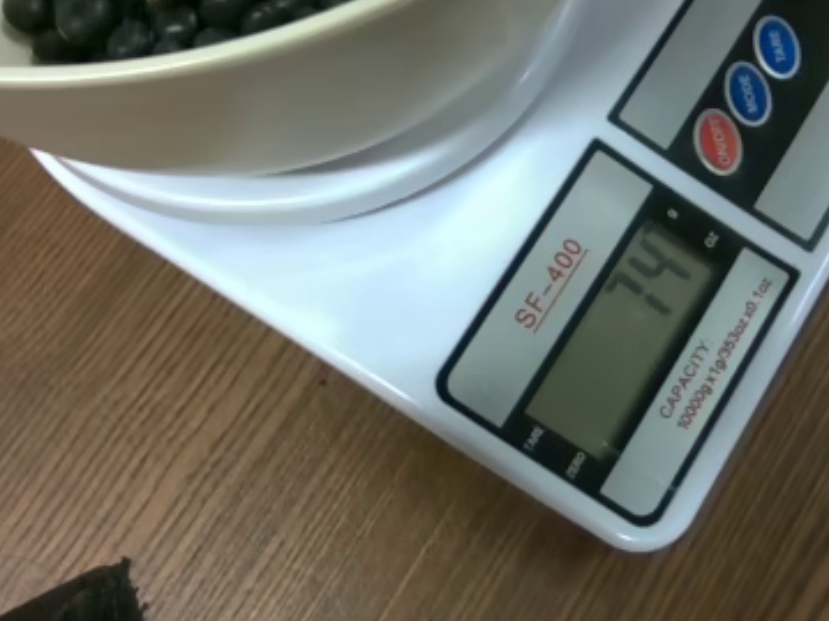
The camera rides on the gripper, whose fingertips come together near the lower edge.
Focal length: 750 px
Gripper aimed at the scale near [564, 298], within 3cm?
Yes.
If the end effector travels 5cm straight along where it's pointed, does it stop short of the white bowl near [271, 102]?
No.
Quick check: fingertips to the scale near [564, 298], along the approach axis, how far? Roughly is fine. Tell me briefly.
It's 8cm.
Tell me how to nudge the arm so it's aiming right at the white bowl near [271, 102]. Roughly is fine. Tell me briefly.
Shift it 3cm left and 6cm up.
